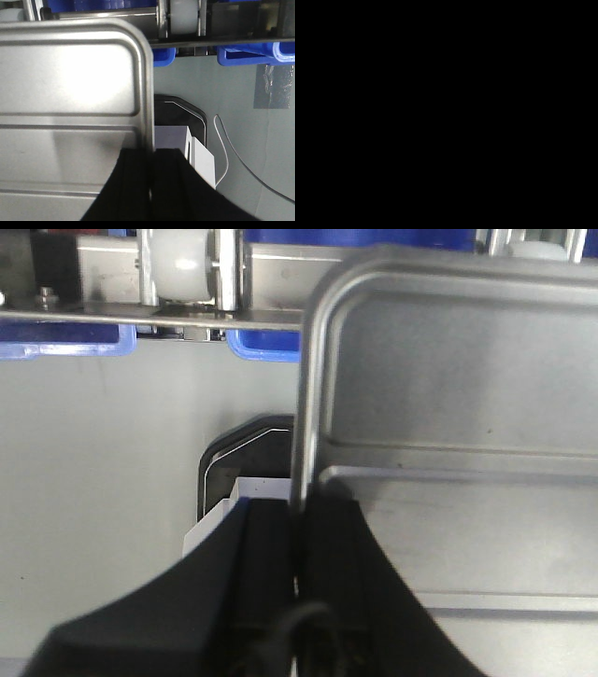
Query: Guess how far point 229,408 is from the lens.
Result: The depth is 96.5 cm.
Query: In terms of distance from the camera, does point 142,357 exceed the pale roller at 183,266? (Y/N)
Result: Y.
Query: Please report the distance between the lens and point 523,611.
Result: Somewhere near 13.6 cm.
Query: Work out how far point 227,427 is from the camera's viewpoint.
Result: Depth: 96.7 cm.
Query: Is distance camera to point 68,599 smaller than 60 cm? (Y/N)
Result: N.
Query: Is point 35,600 nearer to the point the photo was taken from than point 356,447? (Y/N)
Result: N.
Query: How far apart are point 229,408 and point 356,447 in real space, point to point?
Result: Just about 86.3 cm.
